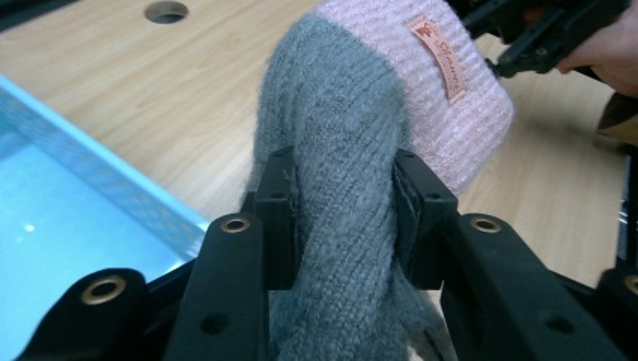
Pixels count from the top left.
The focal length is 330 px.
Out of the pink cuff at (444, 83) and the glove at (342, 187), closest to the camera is the glove.
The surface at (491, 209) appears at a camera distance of 11.0 inches.
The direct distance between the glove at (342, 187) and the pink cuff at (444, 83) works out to 2.5 inches.
